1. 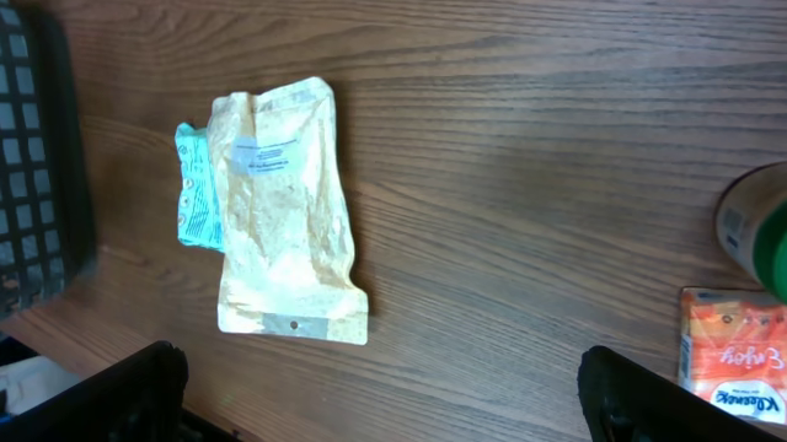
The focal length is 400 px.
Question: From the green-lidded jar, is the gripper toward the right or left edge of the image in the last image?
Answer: Left

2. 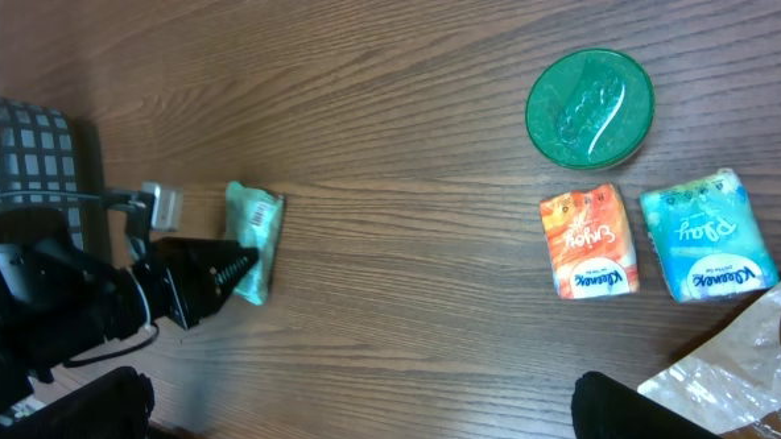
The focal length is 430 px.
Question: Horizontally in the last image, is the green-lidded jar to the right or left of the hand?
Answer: Right

